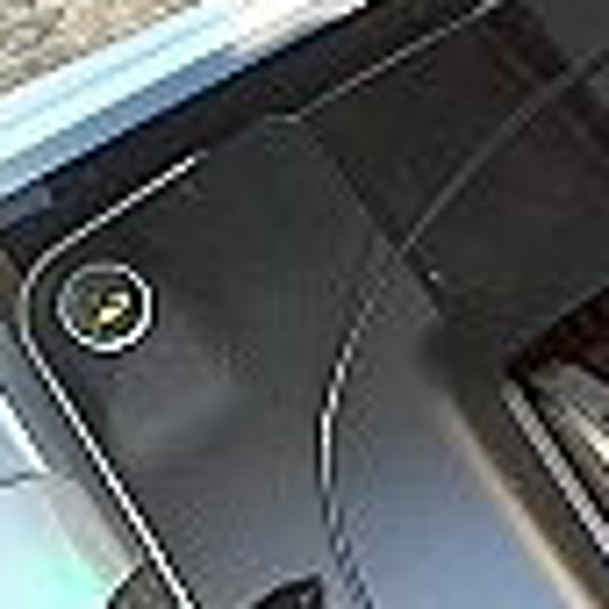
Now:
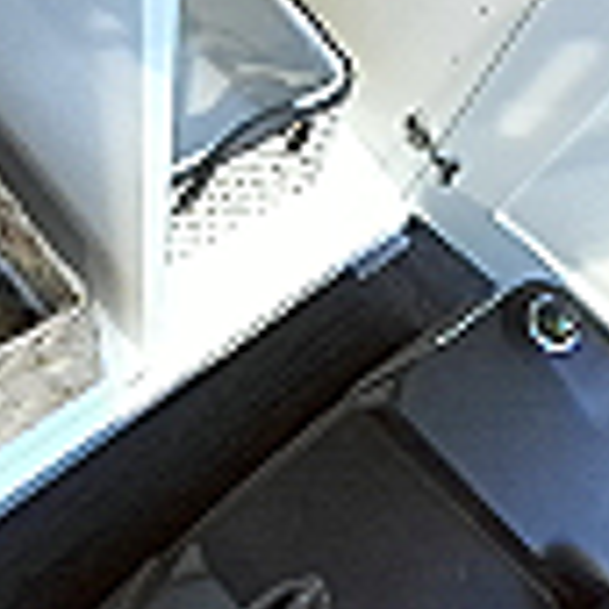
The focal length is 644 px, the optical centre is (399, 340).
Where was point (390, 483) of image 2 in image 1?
[502, 94]
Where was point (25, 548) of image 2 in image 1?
[142, 167]
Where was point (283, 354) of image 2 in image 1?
[406, 22]
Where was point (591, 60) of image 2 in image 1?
out of view
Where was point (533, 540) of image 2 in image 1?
out of view
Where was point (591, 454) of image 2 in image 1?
out of view
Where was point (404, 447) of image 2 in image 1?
[524, 57]
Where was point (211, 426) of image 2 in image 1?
[325, 84]
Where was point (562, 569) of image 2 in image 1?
out of view
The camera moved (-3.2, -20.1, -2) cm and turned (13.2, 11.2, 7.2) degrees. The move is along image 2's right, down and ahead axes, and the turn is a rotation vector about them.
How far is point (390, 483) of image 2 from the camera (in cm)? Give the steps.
Match in image 1: (502, 94)
Lens distortion: small
With the camera's turn undone = (502, 94) rotated by (-13.2, -11.2, -7.2) degrees = (352, 252)
Parallax in y = 252 - 483 = -231 px
Pixels from centre = 252 - 340 = -88 px
Depth = (focal length * move down - pixels from centre * move ahead) / parallax = (644 * (-20.1) - (-88) * (-2)) / (-231) = (-12944.4 - 176) / (-231) = -13120.4 / (-231) = 56.8 cm
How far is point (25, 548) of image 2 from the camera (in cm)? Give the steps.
Match in image 1: (142, 167)
Lens distortion: small
With the camera's turn undone = (142, 167) rotated by (-13.2, -11.2, -7.2) degrees = (-20, 353)
Parallax in y = 353 - 548 = -195 px
Pixels from centre = 353 - 340 = 13 px
Depth = (focal length * move down - pixels from centre * move ahead) / parallax = (644 * (-20.1) - 13 * (-2)) / (-195) = (-12944.4 - (-26)) / (-195) = -12918.4 / (-195) = 66.2 cm
